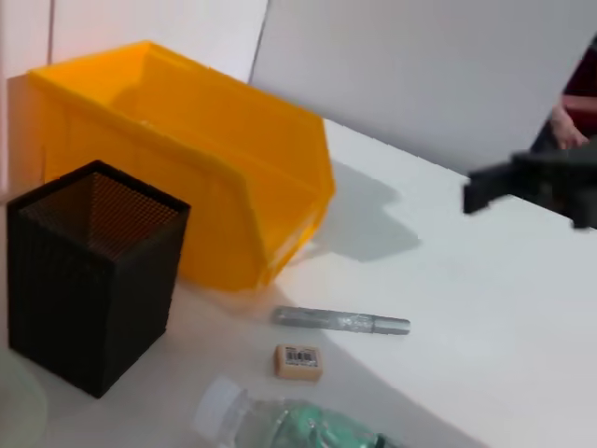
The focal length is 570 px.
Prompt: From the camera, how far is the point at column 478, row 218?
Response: About 677mm

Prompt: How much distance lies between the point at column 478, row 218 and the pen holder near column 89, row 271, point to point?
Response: About 499mm

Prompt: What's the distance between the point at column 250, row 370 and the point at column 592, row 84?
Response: About 1611mm

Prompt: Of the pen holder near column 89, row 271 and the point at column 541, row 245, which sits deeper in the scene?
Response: The point at column 541, row 245

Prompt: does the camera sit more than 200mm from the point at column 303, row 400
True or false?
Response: True

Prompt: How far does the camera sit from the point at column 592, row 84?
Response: About 1643mm

